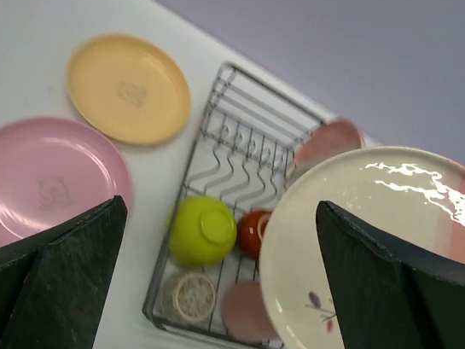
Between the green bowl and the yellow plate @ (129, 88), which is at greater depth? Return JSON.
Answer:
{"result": "yellow plate"}
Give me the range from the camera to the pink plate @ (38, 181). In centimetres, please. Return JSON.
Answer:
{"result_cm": 44.0}
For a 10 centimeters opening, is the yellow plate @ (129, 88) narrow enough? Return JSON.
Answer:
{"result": false}
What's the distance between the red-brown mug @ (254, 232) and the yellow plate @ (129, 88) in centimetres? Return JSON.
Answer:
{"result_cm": 31.4}
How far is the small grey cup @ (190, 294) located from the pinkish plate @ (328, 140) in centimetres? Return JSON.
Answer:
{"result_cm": 33.8}
